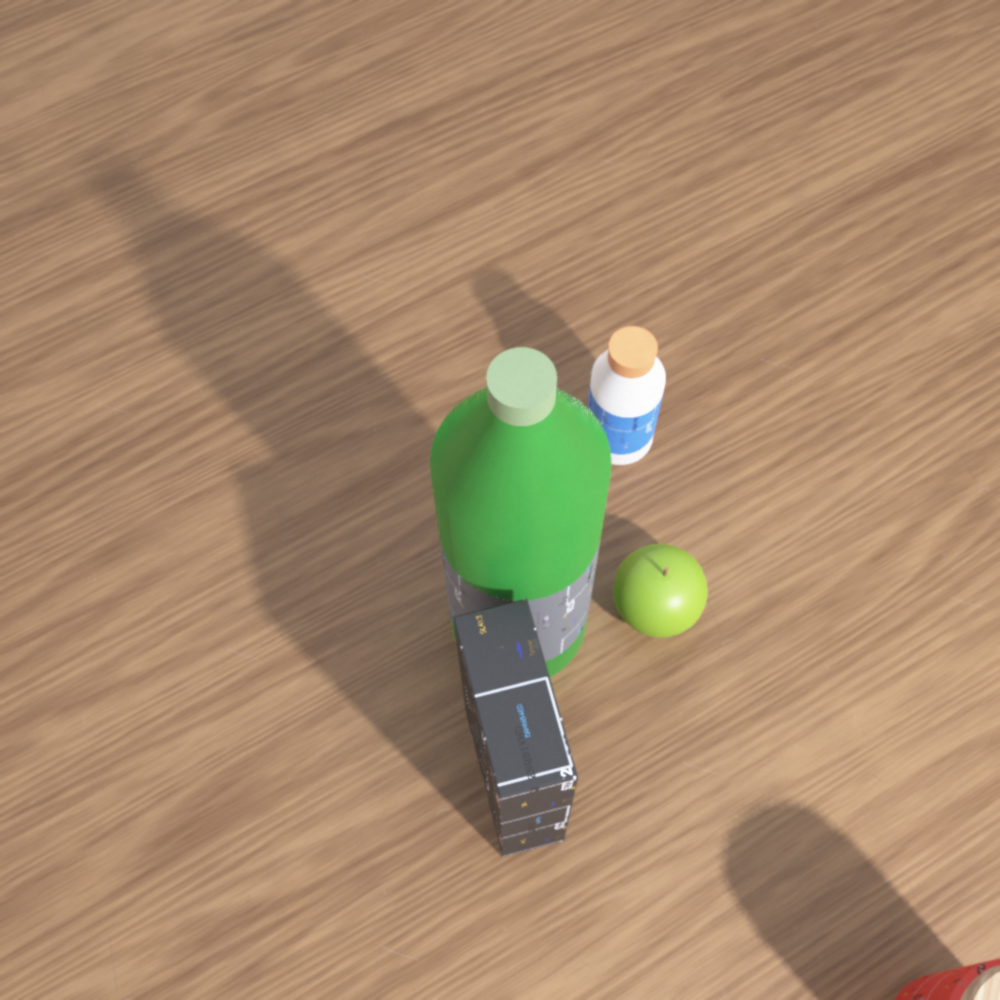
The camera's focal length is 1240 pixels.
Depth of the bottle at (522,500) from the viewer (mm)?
564 mm.
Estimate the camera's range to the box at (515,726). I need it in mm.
596 mm.
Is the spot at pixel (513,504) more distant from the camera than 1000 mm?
No.
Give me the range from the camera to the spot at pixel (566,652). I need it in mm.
766 mm.
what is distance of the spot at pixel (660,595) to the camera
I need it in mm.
759 mm.
